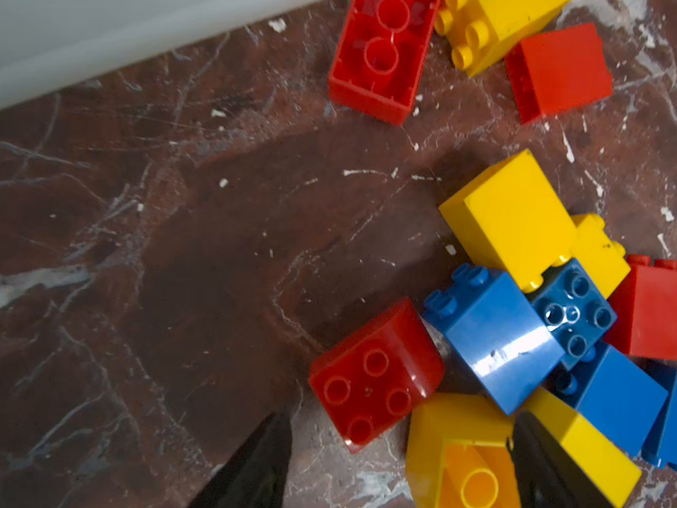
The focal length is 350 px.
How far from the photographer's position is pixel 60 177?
0.483 feet

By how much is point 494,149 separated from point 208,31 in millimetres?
119

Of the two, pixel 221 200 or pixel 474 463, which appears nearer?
pixel 474 463

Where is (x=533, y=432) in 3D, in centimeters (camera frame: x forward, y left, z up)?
(7.9, -4.7, -4.0)

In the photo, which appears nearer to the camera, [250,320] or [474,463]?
[474,463]

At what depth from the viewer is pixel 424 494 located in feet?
0.40

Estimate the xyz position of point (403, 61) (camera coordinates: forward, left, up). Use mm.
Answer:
(128, -25, 69)

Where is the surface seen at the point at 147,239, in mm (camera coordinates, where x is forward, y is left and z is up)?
(148, 70, 6)

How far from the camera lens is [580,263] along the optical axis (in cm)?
13.3

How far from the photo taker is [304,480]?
15.3 centimetres

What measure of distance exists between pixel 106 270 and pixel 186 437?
6.7 centimetres

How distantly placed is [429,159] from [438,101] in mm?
25

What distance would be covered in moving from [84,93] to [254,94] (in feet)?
0.20

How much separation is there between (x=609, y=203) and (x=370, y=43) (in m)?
0.13

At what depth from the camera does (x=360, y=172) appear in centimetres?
14.9

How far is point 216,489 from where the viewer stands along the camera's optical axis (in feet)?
0.25

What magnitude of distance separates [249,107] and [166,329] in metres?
0.09

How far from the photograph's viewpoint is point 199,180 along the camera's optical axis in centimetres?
14.8

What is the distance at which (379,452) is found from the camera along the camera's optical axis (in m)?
0.15

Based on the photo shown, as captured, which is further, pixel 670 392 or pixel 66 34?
pixel 670 392

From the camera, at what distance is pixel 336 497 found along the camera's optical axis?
6.03 inches
